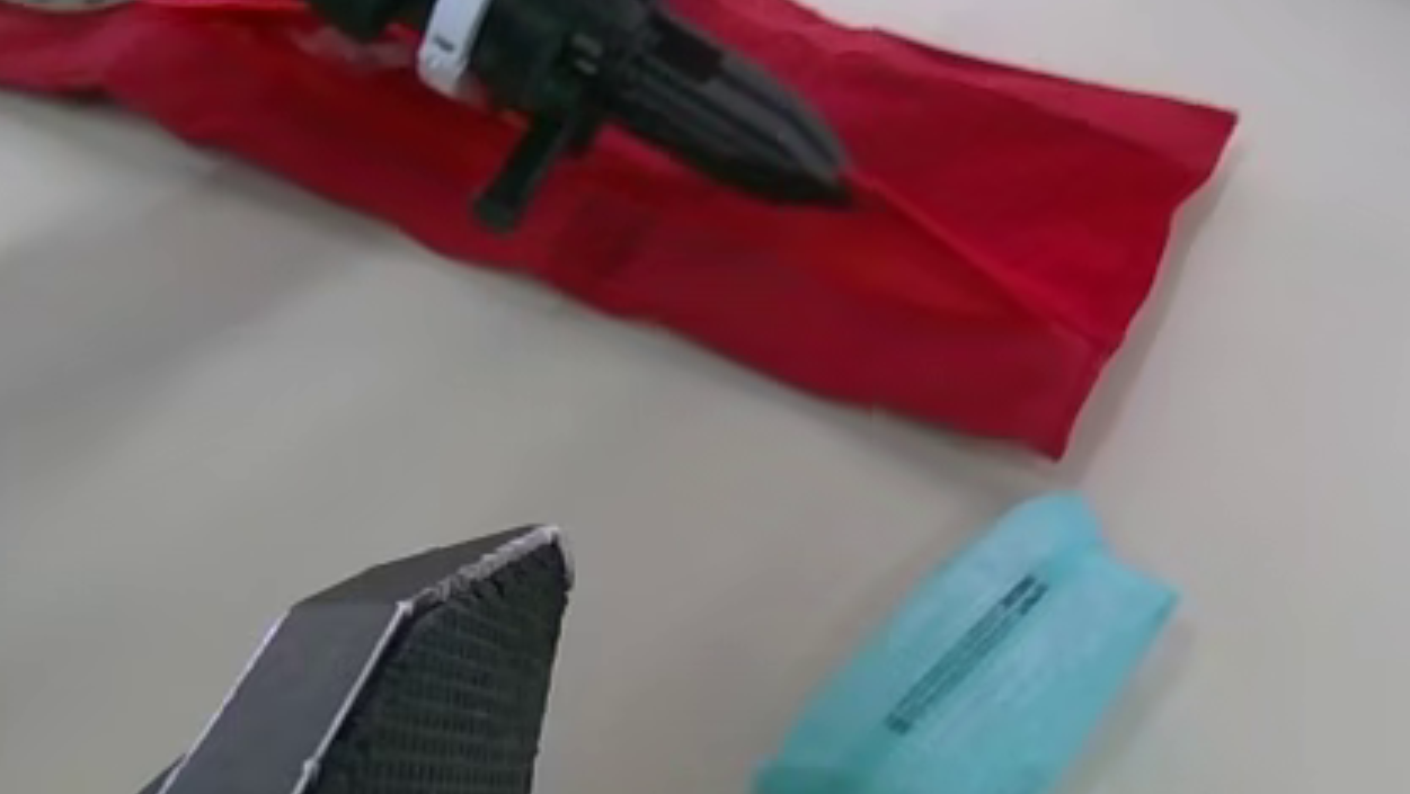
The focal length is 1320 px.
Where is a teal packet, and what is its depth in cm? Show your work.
Position in the image: (975, 684)
Opposite edges: (889, 619), (1057, 786)
Apparent size = √((1057 − 889)² + (786 − 619)²) = 237 px
True size ≈ 5.1 cm
Distance = focal length × true size / apparent size = 1320 × 5.1 / 237 = 28.4 cm
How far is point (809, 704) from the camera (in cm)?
29.1
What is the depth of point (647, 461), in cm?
33.7
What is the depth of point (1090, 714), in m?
0.288
